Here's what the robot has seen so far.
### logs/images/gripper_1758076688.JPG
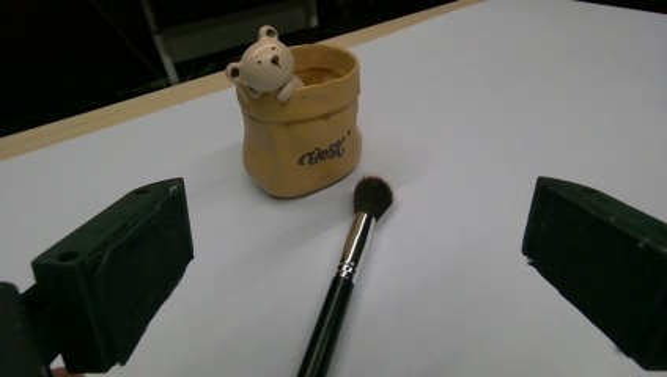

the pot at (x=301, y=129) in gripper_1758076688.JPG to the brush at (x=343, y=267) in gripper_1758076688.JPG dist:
8.2 cm.
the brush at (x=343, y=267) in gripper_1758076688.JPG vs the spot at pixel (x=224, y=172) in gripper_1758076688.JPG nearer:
The brush at (x=343, y=267) in gripper_1758076688.JPG.
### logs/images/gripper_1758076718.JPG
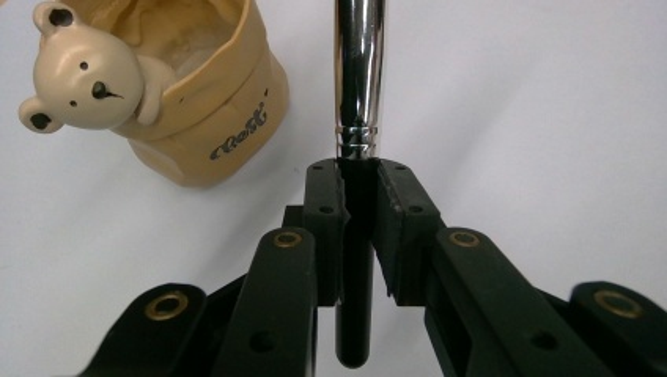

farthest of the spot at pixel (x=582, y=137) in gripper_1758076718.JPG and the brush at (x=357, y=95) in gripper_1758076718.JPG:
The spot at pixel (x=582, y=137) in gripper_1758076718.JPG.
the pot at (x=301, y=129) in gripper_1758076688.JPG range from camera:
19.8 cm.
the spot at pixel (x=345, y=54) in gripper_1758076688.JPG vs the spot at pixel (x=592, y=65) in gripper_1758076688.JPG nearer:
The spot at pixel (x=345, y=54) in gripper_1758076688.JPG.
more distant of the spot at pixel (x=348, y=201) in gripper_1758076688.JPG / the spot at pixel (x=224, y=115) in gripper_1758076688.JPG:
The spot at pixel (x=224, y=115) in gripper_1758076688.JPG.
